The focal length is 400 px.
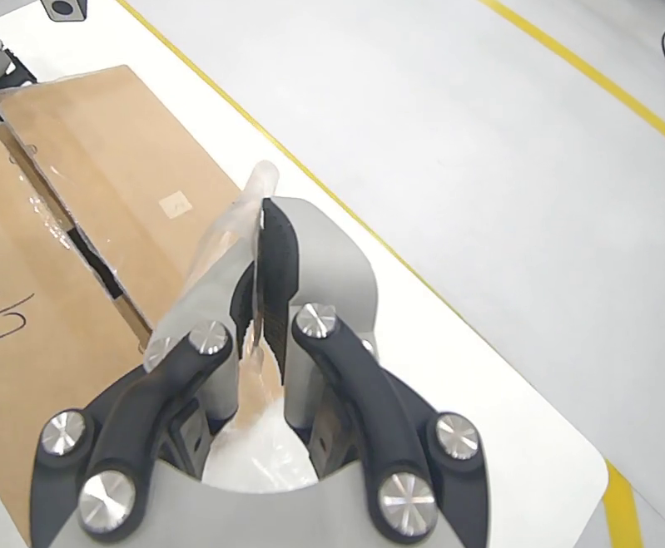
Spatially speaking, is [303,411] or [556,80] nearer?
[303,411]

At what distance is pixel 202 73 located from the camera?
1313 mm

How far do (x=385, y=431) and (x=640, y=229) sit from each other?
186.2 centimetres

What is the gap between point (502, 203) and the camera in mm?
1428

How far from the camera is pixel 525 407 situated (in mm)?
479

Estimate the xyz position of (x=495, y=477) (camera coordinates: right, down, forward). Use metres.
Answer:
(0.166, 0.210, 0.446)

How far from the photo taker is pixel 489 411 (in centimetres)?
46.6

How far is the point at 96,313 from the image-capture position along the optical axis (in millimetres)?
240

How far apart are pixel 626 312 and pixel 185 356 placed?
1.625 meters

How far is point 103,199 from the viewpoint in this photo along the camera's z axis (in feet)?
0.894

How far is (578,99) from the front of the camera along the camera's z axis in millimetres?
1776

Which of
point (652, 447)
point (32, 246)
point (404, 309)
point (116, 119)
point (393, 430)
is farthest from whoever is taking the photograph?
point (652, 447)

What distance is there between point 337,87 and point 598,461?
4.444 ft

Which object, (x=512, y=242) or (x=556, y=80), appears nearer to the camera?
(x=512, y=242)

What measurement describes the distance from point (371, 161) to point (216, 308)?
1.330 metres

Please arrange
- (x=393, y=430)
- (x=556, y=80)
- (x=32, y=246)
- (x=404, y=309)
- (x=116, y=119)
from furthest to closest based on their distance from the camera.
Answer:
(x=556, y=80) > (x=404, y=309) > (x=116, y=119) > (x=32, y=246) > (x=393, y=430)

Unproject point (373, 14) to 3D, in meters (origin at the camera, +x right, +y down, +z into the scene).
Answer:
(0.185, -1.148, 1.658)

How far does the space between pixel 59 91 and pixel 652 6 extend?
344.6 centimetres

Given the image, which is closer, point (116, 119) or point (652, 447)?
point (116, 119)

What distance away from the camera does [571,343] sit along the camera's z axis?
1280mm

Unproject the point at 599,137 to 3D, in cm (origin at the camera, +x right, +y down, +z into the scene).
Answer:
(111.9, -56.9, 170.1)

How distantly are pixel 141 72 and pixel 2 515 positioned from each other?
21.25 inches

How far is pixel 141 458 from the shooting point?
6.1 cm
